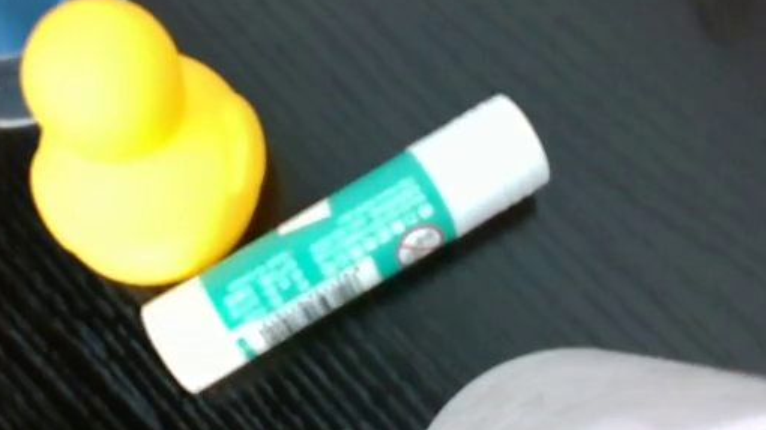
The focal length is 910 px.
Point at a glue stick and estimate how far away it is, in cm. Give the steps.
Pixel: (481, 164)
Opposite edges: (159, 355), (533, 132)
Span in pixels = sqrt((533 - 159)^2 + (355 - 132)^2) = 435 px
Actual span: about 9.2 cm
Depth = focal length * actual span / span in pixels = 910 * 9.2 / 435 = 19.2 cm
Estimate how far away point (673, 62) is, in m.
0.212
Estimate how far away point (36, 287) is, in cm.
21.3
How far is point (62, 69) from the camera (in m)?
0.165
